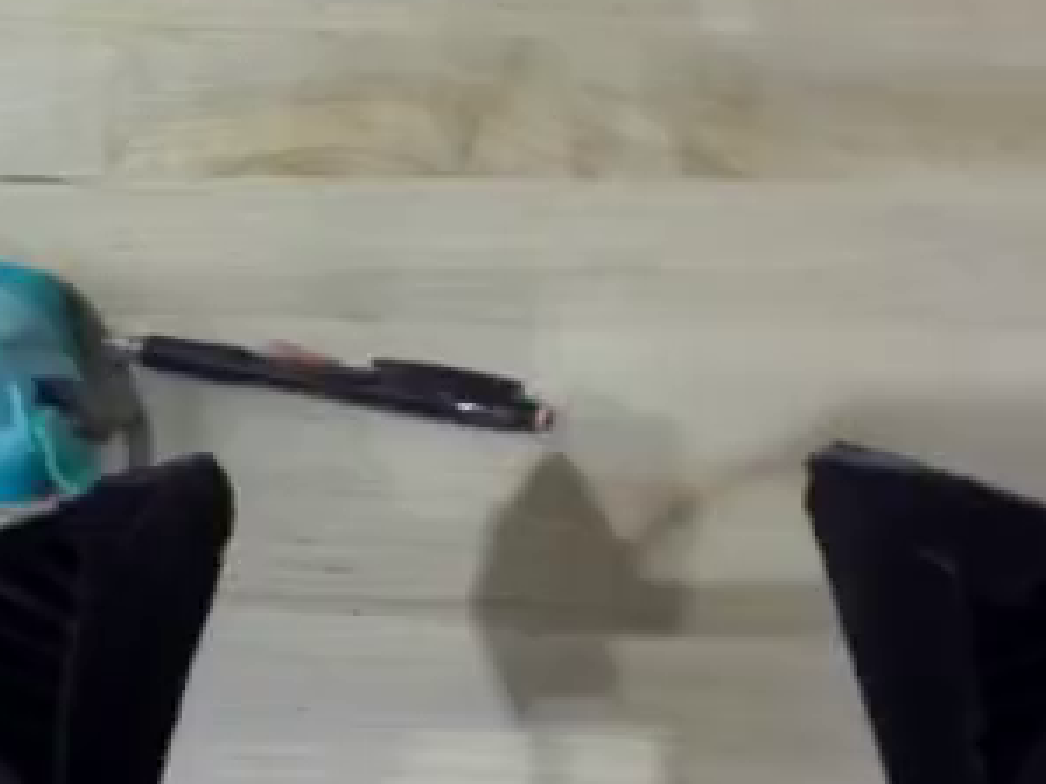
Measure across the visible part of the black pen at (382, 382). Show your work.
Physical span ≈ 14.1 cm
Edges: (121, 339), (552, 411)
Span in pixels = √((552 - 121)² + (411 - 339)²) = 437 px
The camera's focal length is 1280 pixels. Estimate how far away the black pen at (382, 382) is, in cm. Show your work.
Depth = focal length × physical span / span in pixels = 1280 × 14.1 / 437 = 41.3 cm
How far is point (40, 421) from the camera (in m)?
0.376
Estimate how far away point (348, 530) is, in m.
0.392
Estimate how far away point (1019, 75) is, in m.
0.372
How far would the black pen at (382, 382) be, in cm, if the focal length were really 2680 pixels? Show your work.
Depth = focal length × physical span / span in pixels = 2680 × 14.1 / 437 = 86.5 cm
